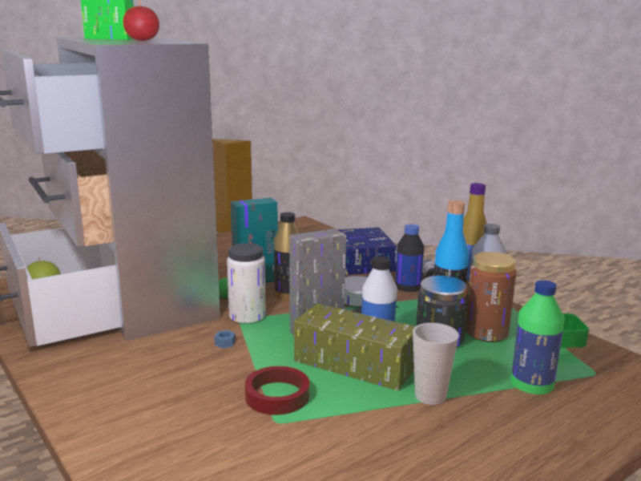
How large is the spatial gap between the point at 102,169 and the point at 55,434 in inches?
23.41

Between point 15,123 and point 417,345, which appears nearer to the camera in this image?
point 417,345

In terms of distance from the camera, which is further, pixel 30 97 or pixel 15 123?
pixel 15 123

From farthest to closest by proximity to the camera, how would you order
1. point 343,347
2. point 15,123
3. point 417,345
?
1. point 15,123
2. point 343,347
3. point 417,345

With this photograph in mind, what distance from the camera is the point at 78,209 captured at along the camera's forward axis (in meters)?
1.048

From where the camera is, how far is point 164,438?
87.6 cm

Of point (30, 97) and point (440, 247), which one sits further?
point (440, 247)

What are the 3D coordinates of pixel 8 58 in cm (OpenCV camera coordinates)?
(-52.7, -30.7, 109.2)

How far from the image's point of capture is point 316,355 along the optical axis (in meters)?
1.046

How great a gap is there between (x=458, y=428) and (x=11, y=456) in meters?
1.562

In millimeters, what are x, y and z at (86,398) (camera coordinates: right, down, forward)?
(-349, 236, 963)

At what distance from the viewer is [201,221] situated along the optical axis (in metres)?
1.141

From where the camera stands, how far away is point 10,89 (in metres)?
1.142

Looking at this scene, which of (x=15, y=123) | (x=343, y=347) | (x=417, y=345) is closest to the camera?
(x=417, y=345)

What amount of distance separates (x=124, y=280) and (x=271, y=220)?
0.353 meters

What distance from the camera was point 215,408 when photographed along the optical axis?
3.096ft

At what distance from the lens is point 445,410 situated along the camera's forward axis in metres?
0.947

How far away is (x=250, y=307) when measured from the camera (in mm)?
1182

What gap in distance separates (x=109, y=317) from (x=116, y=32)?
50.8cm

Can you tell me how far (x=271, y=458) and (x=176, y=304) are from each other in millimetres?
413

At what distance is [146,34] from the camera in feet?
3.668

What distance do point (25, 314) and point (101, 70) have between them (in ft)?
1.352

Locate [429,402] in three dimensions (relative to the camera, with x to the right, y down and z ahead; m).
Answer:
(0.162, 0.240, 0.957)
